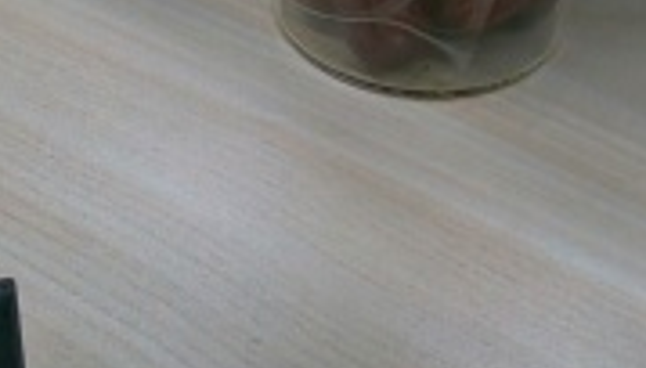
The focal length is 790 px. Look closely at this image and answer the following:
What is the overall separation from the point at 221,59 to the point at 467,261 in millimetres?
68

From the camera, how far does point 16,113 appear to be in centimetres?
15.5

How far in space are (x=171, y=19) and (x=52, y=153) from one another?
0.043 m

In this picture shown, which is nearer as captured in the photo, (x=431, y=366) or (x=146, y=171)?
(x=431, y=366)

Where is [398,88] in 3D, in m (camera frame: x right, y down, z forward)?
(0.015, -0.019, 0.158)

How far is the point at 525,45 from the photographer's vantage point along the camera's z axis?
0.156 m

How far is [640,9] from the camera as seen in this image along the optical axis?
178 mm

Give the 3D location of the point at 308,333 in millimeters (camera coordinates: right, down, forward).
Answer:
(-2, 24, 124)

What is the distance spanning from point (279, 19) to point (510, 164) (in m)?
0.059

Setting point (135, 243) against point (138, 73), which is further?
point (138, 73)

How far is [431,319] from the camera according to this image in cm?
12.6

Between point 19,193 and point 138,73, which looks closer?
point 19,193

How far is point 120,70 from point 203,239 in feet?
0.157

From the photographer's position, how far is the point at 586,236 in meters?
0.137

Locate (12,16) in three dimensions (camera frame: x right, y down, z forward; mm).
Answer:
(-67, -36, 175)

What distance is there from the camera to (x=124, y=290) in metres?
0.129

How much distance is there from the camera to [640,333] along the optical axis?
0.408 ft

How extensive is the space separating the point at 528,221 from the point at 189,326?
2.43 inches

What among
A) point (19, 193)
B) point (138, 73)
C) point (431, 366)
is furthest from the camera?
point (138, 73)

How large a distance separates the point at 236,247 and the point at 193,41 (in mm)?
55

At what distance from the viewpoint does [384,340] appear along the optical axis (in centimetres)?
12.3

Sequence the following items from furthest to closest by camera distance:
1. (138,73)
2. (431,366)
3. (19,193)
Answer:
(138,73) > (19,193) > (431,366)

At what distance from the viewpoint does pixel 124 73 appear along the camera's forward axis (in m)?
0.163
